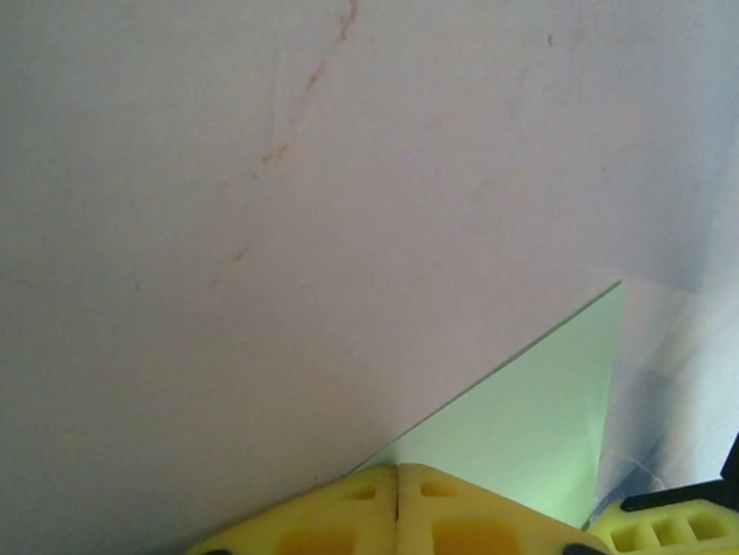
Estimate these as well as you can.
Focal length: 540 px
The surface at (520, 333) sits 10.8 cm from the camera.
The scene depth at the surface at (430, 253) is 8.3 cm.
The surface at (345, 174) sits 6.8 cm from the camera.
Relative to the camera, the surface at (239, 502) sits at a depth of 7.1 cm.
Measured in 3D, the distance from the surface at (430, 253) to the surface at (563, 187) is 3.8 cm.
Seen from the camera, the surface at (346, 132) lies at a depth of 6.6 cm.
Out of the surface at (563, 187) and the surface at (464, 143), closest to the camera is the surface at (464, 143).
